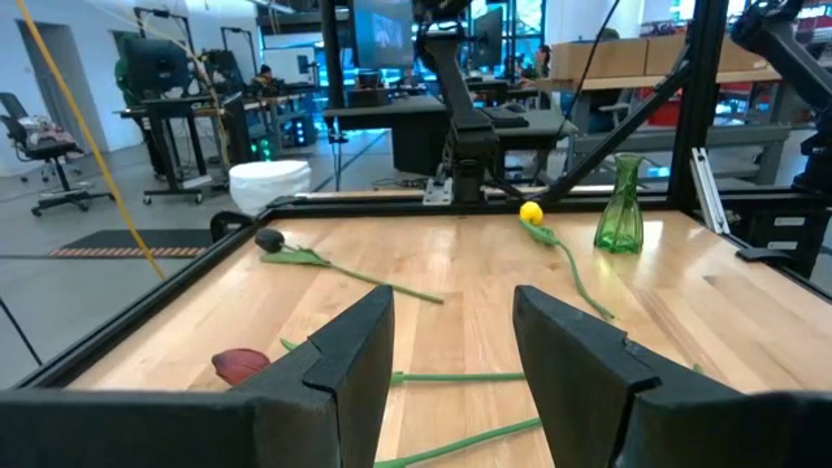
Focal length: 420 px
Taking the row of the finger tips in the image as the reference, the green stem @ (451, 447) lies below it.
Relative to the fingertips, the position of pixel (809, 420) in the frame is lower.
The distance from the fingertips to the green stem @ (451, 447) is 22.1 cm.
